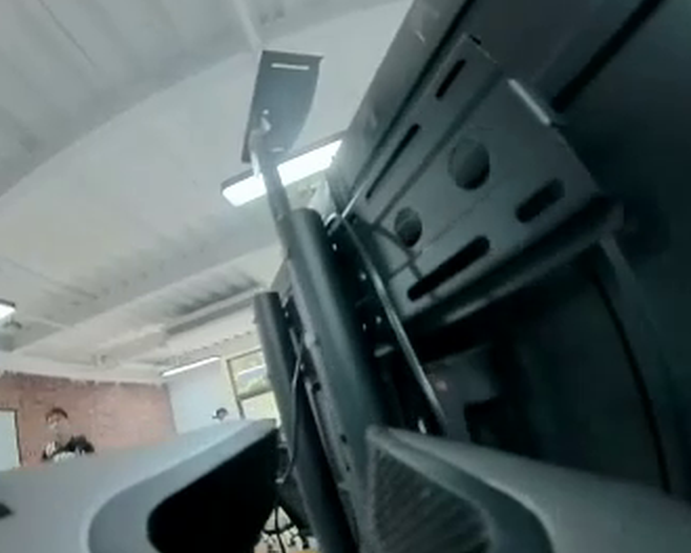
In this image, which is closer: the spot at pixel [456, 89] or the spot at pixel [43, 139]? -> spot at pixel [456, 89]
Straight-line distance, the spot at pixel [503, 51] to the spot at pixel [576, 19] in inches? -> 2.6
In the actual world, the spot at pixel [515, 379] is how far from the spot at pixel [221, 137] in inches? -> 84.4
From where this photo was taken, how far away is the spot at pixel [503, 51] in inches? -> 8.7
